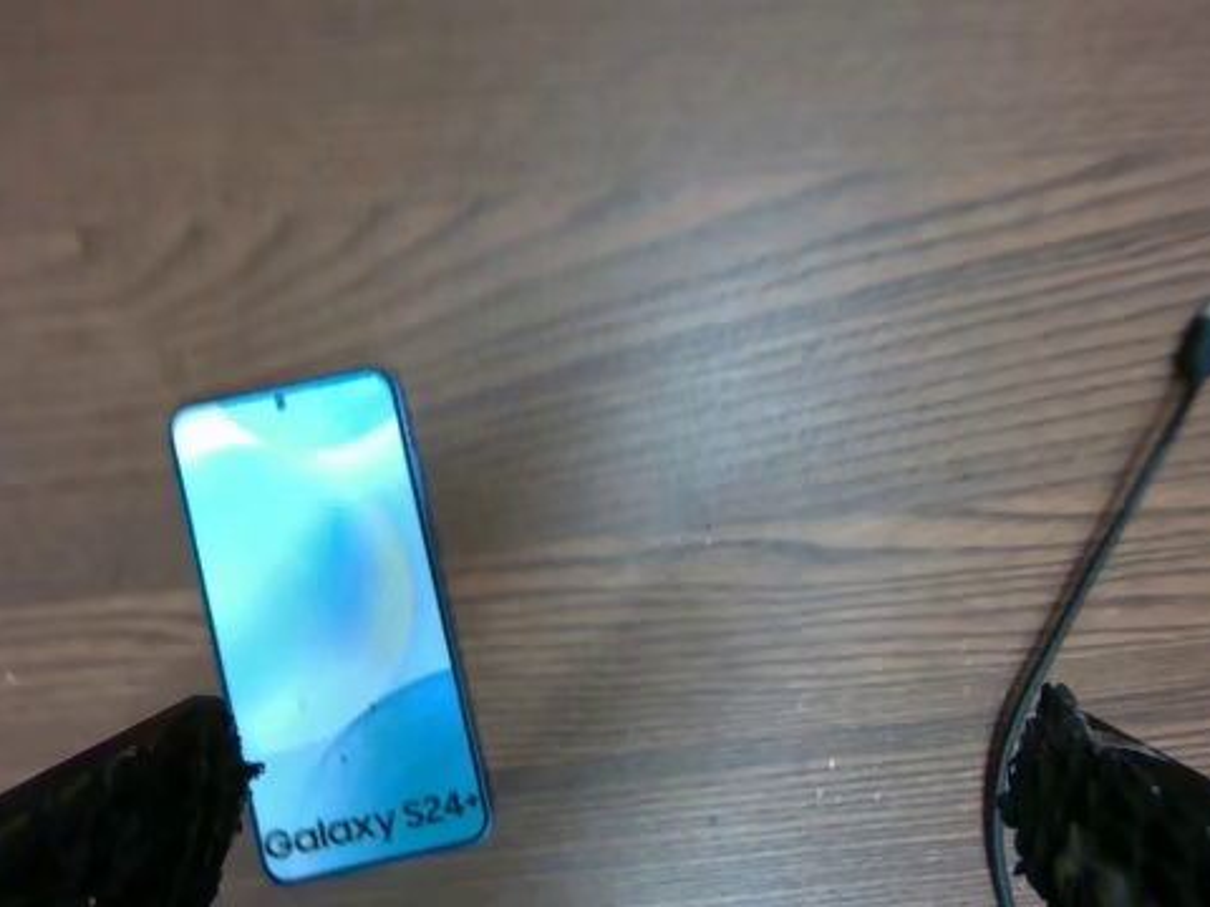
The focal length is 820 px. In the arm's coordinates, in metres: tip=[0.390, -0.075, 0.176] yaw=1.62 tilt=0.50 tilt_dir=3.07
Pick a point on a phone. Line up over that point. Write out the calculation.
Phone: pixel (296, 454)
Spot straight below the gripper: (602, 578)
Error right in the image: about -0.099 m
Error up in the image: about 0.040 m
Image right, in the arm's axes = (cos(yaw), sin(yaw)) = (cos(1.62), sin(1.62)) = (-0.049, 0.999)
Image up, in the arm's axes = (-sin(yaw), cos(yaw)) = (-0.999, -0.049)
Move = error right * image right + error up * image up = -0.099 * (-0.049, 0.999) + 0.040 * (-0.999, -0.049) = (-0.035, -0.101) m
New position = tip + move = (0.390, -0.075) + (-0.035, -0.101) = (0.355, -0.176) m
Length of the move = sqrt((-0.035)^2 + (-0.101)^2) = 0.107 m
Lined up to begin with (within 0.02 m)? 0.107 >= 0.02, so no
